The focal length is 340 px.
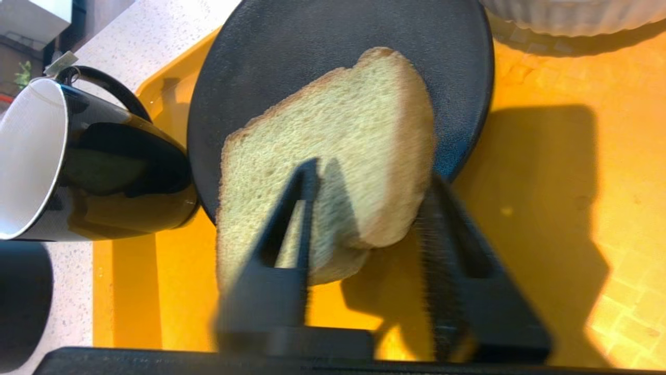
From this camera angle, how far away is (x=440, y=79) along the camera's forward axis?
16.4cm

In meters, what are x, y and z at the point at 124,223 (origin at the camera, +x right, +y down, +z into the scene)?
(-0.125, 0.021, 0.198)

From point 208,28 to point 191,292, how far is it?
0.21 metres

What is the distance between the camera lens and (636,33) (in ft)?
0.47

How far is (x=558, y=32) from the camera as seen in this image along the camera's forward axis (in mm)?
127

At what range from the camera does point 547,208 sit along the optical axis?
144 mm

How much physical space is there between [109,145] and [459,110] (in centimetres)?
18.2

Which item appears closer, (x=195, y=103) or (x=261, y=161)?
(x=261, y=161)

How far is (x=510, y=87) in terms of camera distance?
16.3 cm

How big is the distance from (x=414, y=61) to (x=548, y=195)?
0.296 ft

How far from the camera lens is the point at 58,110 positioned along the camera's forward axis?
0.651 ft

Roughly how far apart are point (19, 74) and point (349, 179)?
288.5 centimetres

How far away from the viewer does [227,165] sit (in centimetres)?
18.8

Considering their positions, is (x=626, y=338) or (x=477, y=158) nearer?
(x=626, y=338)

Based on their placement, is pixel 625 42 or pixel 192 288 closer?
pixel 625 42

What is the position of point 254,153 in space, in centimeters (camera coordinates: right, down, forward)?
(-4.2, -1.8, 17.4)

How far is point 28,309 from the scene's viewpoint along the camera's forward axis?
0.992ft

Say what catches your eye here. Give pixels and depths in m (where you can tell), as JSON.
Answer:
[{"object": "black plate", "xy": [292, 47], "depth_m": 0.215}, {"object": "bread", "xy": [323, 172]}, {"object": "yellow tray", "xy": [546, 157], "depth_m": 0.149}]
